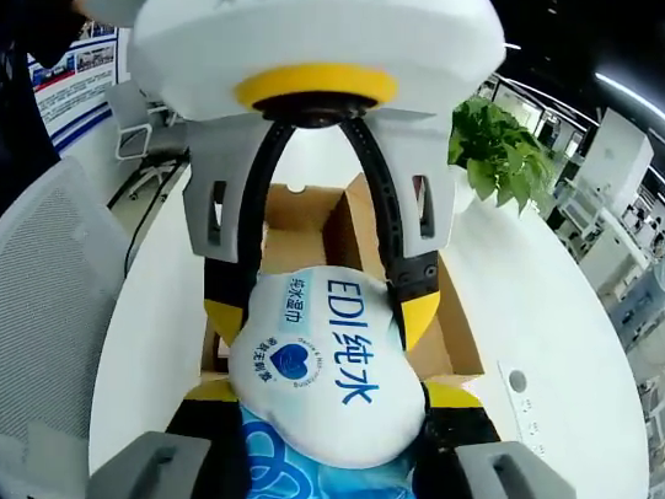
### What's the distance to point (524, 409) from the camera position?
25.2 centimeters

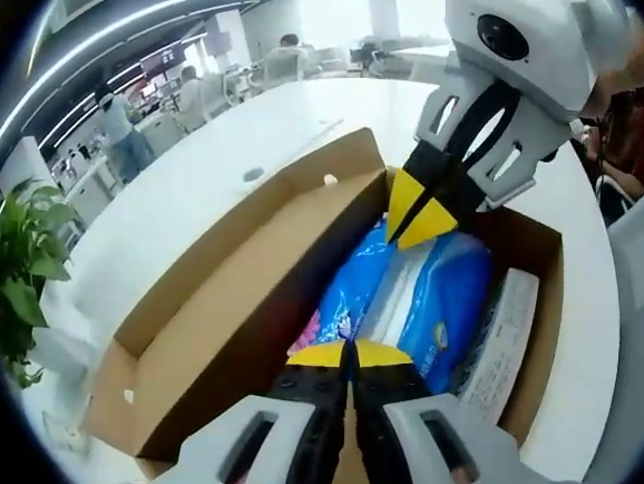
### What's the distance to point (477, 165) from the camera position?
9.7 centimeters

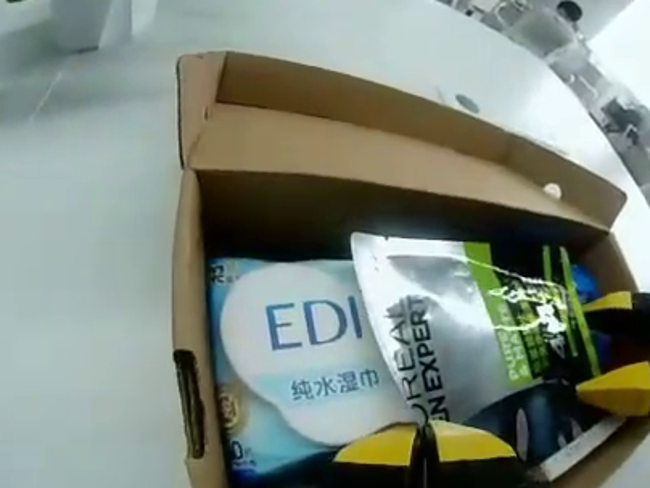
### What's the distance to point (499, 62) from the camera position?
62.1 centimeters

